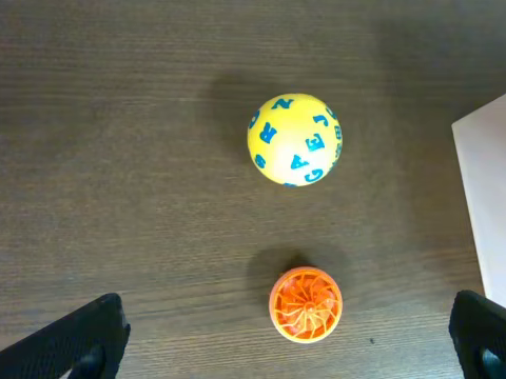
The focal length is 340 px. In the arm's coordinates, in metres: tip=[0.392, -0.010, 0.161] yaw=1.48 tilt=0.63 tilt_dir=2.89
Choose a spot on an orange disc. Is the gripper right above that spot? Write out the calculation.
Orange disc: pixel (306, 298)
Spot straight below the gripper: (265, 271)
Offset right in the picture ≈ 0.028 m
Offset up in the picture ≈ -0.017 m
Picture right, in the arm's axes = (cos(yaw), sin(yaw)) = (cos(1.48), sin(1.48)) = (0.091, 0.996)
Picture up, in the arm's axes = (-sin(yaw), cos(yaw)) = (-0.996, 0.091)
Move = offset right × picture right + offset up × picture up = 0.028 × (0.091, 0.996) + (-0.017) × (-0.996, 0.091) = (0.019, 0.026) m
Goal = tip + move = (0.392, -0.010) + (0.019, 0.026) = (0.411, 0.016) m
Length of the move = √(0.019² + 0.026²) = 0.032 m
Lined up (within 0.02 m)? 0.032 ≥ 0.02, so no
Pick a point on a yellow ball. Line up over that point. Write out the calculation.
Yellow ball: pixel (294, 126)
Spot straight below the gripper: (265, 271)
Offset right in the picture ≈ 0.014 m
Offset up in the picture ≈ 0.093 m
Picture right, in the arm's axes = (cos(yaw), sin(yaw)) = (cos(1.48), sin(1.48)) = (0.091, 0.996)
Picture up, in the arm's axes = (-sin(yaw), cos(yaw)) = (-0.996, 0.091)
Move = offset right × picture right + offset up × picture up = 0.014 × (0.091, 0.996) + 0.093 × (-0.996, 0.091) = (-0.091, 0.022) m
Goal = tip + move = (0.392, -0.010) + (-0.091, 0.022) = (0.301, 0.012) m
Length of the move = √((-0.091)² + 0.022²) = 0.094 m
Lined up before the move (within 0.02 m)? 0.094 ≥ 0.02, so no
